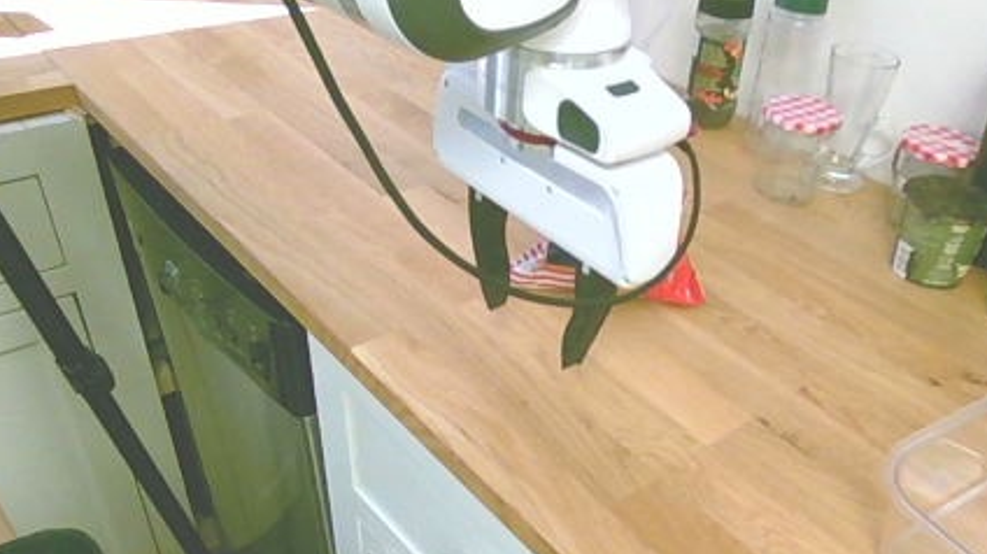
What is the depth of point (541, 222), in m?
0.575
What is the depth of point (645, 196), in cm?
50.9
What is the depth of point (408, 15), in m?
0.406
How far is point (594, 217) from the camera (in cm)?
53.7
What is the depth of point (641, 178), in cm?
50.6
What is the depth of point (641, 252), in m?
0.524
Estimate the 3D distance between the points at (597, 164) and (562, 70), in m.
0.053
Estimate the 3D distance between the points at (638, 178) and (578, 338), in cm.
13.9
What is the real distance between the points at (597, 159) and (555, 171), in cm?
6.1
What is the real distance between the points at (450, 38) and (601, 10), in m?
0.108
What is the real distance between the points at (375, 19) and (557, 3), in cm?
8.6
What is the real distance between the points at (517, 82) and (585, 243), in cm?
10.2
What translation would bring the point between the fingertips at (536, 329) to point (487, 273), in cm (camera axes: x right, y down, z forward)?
-3.5, -4.0, -0.2
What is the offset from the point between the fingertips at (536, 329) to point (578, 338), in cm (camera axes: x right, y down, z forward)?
3.2, 0.8, -5.0
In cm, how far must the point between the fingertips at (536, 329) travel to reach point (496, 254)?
6.0
